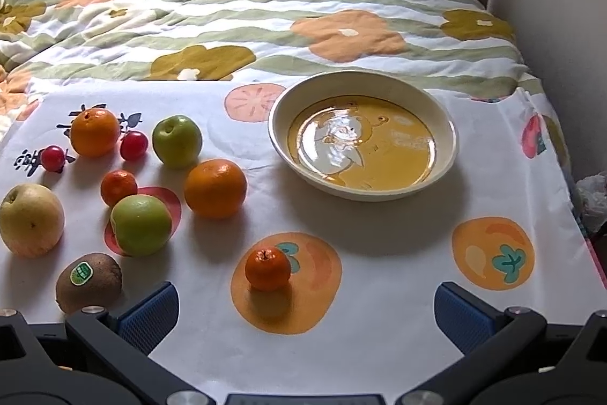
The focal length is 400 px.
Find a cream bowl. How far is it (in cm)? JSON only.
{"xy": [320, 87], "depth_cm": 46.8}
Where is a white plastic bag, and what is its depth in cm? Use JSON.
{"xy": [603, 193], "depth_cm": 73.6}
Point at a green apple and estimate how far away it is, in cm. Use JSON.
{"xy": [177, 138], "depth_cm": 38.3}
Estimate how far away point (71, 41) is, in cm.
99.5
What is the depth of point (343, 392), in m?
0.267
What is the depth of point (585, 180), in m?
0.774
